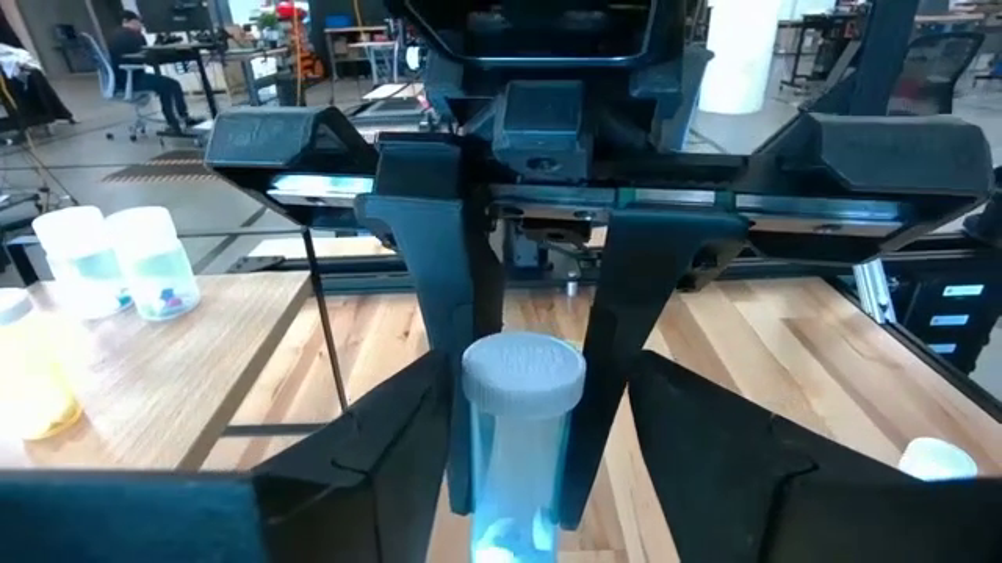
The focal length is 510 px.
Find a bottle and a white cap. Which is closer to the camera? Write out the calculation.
Bottle: at (39, 407), depth ≈ 22.1 cm
White cap: at (523, 366), depth ≈ 11.1 cm
Comparison: 11.1 < 22.1
Answer: white cap
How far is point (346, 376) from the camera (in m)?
0.49
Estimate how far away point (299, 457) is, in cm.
6.1
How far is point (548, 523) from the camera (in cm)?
12.1
